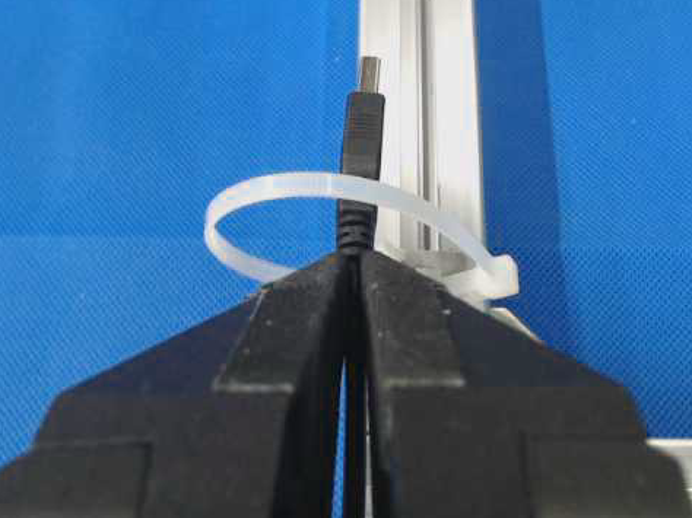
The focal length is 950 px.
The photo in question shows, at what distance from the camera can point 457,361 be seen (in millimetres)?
92

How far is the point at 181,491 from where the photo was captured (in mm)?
68

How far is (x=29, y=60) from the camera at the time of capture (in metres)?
0.266

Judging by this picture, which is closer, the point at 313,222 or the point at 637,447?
the point at 637,447

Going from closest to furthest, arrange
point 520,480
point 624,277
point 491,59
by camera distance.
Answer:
1. point 520,480
2. point 624,277
3. point 491,59

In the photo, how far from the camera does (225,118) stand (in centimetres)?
25.6

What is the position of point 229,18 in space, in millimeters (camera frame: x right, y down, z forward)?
(-33, -69, 271)

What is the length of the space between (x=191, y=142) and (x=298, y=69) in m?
0.037

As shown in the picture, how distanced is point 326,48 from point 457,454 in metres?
0.207

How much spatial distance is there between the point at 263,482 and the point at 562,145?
19.7 centimetres

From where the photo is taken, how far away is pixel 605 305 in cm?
22.9

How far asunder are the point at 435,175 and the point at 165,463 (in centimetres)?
15.3

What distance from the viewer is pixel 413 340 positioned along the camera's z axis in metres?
0.099

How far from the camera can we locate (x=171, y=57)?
0.872ft

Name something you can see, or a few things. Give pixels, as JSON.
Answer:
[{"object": "wire", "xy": [362, 143]}]

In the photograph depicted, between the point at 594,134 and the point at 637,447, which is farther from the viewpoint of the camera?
the point at 594,134

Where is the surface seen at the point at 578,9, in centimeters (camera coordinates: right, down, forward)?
(6.7, -7.2, 27.0)

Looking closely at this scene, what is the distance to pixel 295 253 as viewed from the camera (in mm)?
237
